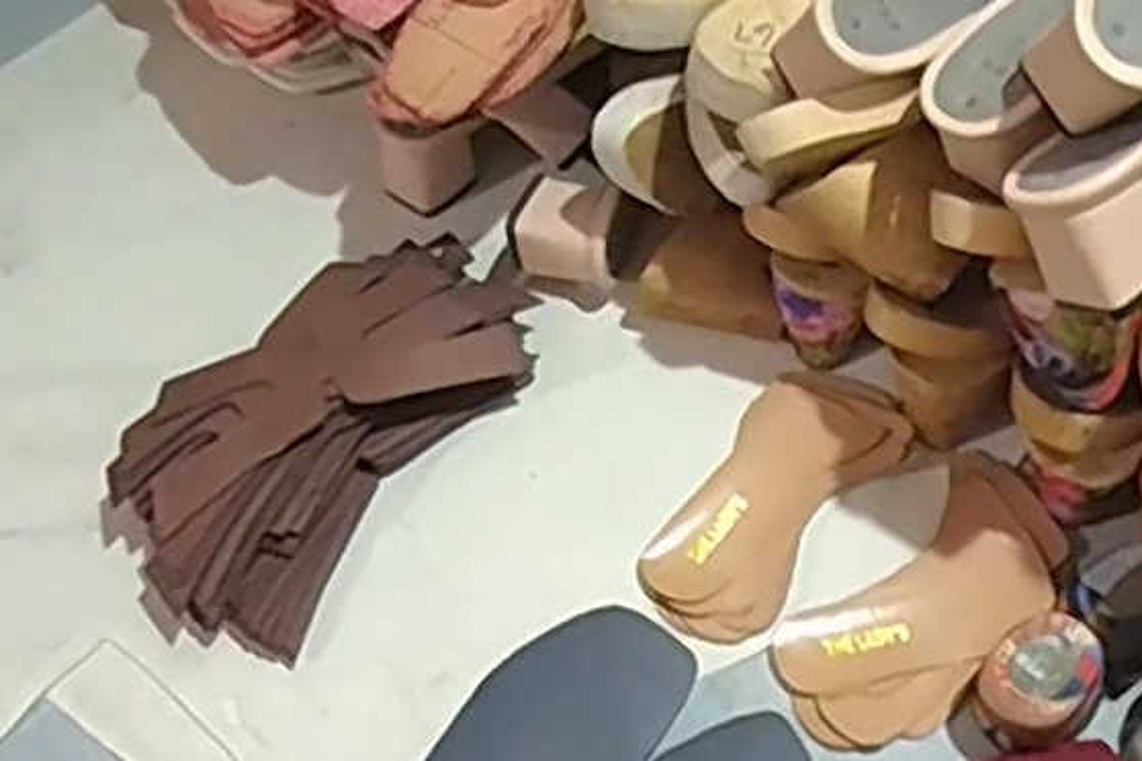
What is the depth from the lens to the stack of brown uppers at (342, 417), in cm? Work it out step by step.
Opposite edges: (460, 244), (160, 605)
Actual size across the view ≈ 26.5 cm
Size in pixels = sqrt((460 - 160)^2 + (605 - 244)^2) = 469 px
Focal length ≈ 1320 px
Depth = focal length * actual size / size in pixels = 1320 * 26.5 / 469 = 74.6 cm
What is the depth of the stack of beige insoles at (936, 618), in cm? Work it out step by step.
Opposite edges: (803, 729), (1039, 501)
Actual size across the view ≈ 17.8 cm
Size in pixels = sqrt((1039 - 803)^2 + (729 - 501)^2) = 328 px
Depth = focal length * actual size / size in pixels = 1320 * 17.8 / 328 = 71.6 cm
